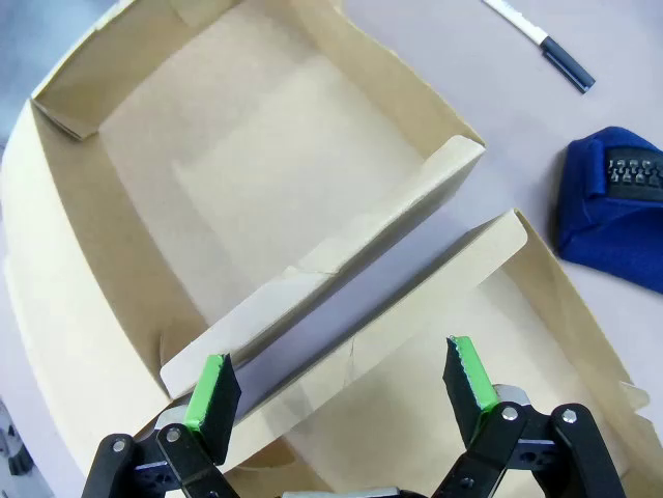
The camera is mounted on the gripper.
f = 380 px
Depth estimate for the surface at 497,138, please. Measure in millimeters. 233
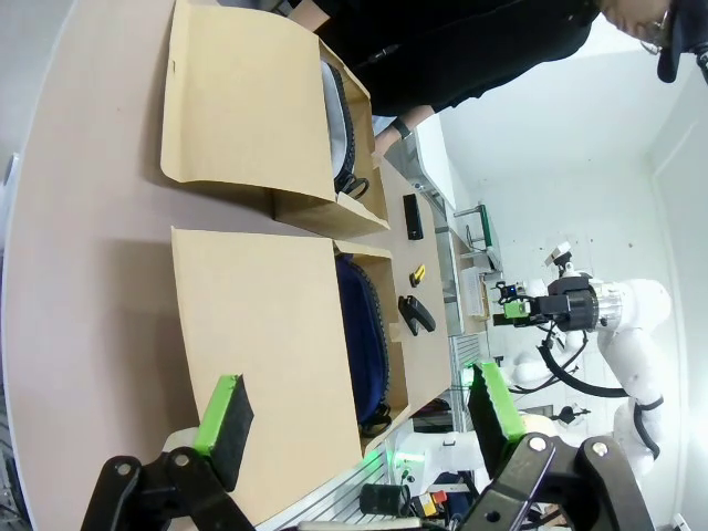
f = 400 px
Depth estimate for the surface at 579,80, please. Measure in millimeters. 2387
